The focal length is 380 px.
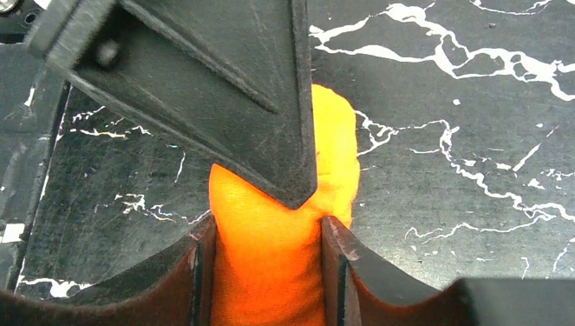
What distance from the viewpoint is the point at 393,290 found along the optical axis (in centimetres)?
7.2

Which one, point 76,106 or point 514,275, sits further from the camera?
point 76,106

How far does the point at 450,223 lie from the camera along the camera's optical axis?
0.166m

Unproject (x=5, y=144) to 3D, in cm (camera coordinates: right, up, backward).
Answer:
(-15.7, 1.0, -20.9)

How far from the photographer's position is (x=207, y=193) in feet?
0.603

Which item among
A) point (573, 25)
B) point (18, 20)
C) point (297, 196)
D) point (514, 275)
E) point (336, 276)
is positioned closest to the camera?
point (336, 276)

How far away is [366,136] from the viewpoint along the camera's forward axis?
0.606 ft

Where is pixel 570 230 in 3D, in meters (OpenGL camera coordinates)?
(0.123, -0.029, -0.160)

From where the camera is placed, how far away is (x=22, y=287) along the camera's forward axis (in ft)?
0.587

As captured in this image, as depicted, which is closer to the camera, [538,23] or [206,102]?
[206,102]

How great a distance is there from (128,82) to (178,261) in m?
0.048

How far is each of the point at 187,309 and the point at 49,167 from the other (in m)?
0.156

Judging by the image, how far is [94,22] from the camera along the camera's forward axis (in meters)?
0.083

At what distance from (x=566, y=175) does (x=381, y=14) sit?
0.398 ft

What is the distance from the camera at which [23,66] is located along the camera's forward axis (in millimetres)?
226

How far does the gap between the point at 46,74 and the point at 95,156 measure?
2.68 inches

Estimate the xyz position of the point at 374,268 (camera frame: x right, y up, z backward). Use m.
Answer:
(0.021, -0.025, -0.089)

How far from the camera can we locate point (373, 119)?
0.615 feet

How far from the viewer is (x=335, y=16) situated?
0.690ft

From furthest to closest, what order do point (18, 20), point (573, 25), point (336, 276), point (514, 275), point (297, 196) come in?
point (18, 20) > point (573, 25) > point (514, 275) > point (297, 196) > point (336, 276)

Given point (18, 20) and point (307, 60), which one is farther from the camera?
point (18, 20)

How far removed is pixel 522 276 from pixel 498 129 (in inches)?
2.66

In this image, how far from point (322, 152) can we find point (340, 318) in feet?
0.214
